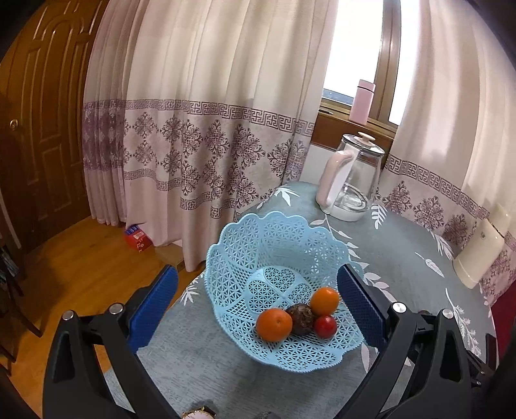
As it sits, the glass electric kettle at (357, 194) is 7.2 inches tall.
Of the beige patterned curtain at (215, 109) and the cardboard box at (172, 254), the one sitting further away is the cardboard box.
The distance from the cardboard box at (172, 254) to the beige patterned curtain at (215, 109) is 33.6 inches.
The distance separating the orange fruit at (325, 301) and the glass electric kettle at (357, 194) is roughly 14.9 inches.
